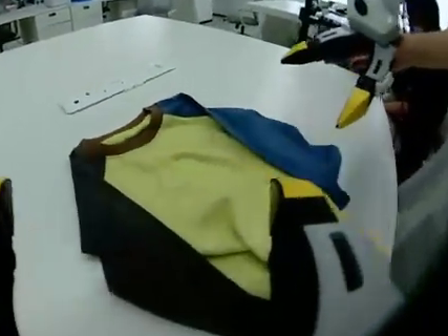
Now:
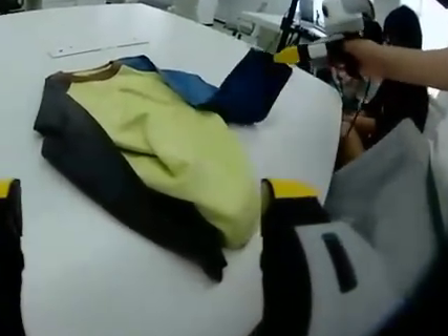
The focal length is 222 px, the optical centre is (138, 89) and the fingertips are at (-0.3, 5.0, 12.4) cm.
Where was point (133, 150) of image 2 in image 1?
[222, 253]
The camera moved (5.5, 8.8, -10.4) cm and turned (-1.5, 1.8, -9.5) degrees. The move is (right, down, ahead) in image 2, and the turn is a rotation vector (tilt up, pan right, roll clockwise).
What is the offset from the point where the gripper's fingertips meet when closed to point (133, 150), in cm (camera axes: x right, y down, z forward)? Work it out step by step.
Match in image 1: (222, 253)
Lens distortion: too large to triangulate
Depth ≈ 26.3 cm
Right of the camera ≈ -0.6 cm
Down from the camera ≈ 7.5 cm
Offset = (right, down, depth) − fingertips = (-0.6, 7.5, 26.3) − (-0.3, 5.0, 12.4) = (-0.3, 2.5, 13.9) cm
If I closed now, would that point be between the fingertips? no
